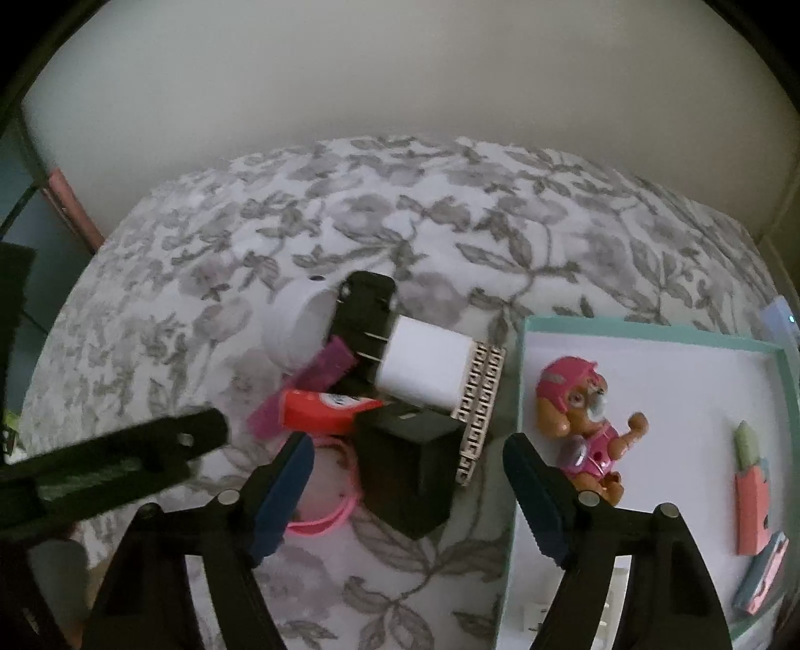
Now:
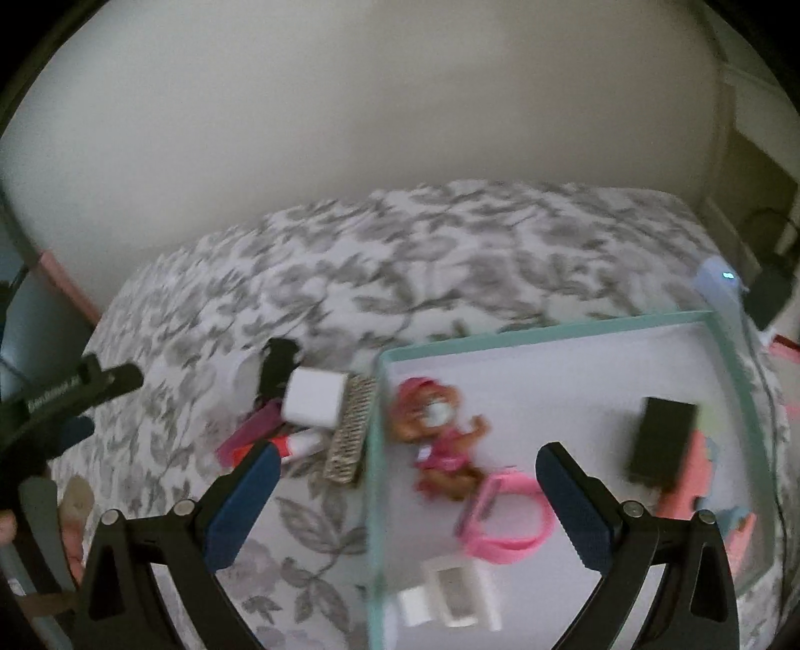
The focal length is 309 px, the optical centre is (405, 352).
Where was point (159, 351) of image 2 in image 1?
[172, 276]
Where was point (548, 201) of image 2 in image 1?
[645, 196]
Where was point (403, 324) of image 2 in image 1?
[524, 288]
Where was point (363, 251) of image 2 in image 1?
[458, 196]
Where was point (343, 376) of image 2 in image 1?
[468, 339]
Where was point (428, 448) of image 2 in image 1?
[583, 447]
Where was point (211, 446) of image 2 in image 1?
[239, 408]
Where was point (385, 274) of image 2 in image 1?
[494, 225]
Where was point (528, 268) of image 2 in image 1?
[644, 259]
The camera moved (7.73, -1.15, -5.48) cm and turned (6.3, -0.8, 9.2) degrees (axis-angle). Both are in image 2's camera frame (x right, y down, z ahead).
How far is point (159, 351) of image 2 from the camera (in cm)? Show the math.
In image 1: (172, 276)
Lens distortion: too large to triangulate
Estimated depth ≈ 33.1 cm
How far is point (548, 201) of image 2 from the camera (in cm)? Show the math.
In image 1: (645, 196)
Lens distortion: too large to triangulate
Estimated depth ≈ 31.1 cm
